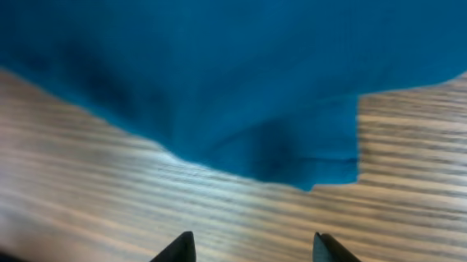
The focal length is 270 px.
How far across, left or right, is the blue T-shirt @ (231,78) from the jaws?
Left by 1.1 cm.
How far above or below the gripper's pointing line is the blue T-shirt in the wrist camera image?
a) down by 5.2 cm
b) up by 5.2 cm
b
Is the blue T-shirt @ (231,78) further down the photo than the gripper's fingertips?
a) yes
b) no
b
